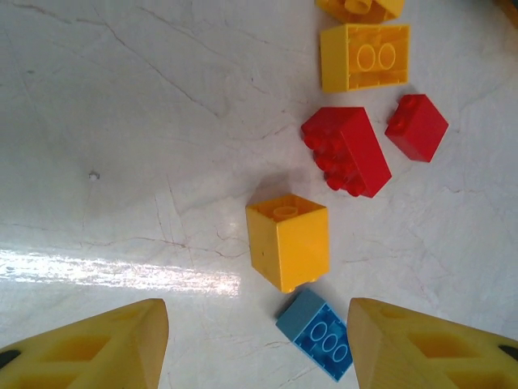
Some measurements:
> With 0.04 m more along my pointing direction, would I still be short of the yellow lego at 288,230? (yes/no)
yes
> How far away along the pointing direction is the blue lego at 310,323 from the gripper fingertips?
7.2 cm more.
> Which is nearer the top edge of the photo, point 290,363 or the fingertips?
The fingertips are closer to the top edge than point 290,363.
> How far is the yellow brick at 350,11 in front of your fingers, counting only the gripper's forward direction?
The yellow brick at 350,11: 12.6 cm.
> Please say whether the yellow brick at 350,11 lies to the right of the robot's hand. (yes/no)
yes
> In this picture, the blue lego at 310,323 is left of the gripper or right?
Right, judging by the image.
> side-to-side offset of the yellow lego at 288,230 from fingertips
Approximately 1.6 cm right.
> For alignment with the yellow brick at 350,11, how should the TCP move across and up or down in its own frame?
Go 5.1 cm right and 8.7 cm up.
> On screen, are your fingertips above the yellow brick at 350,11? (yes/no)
No.
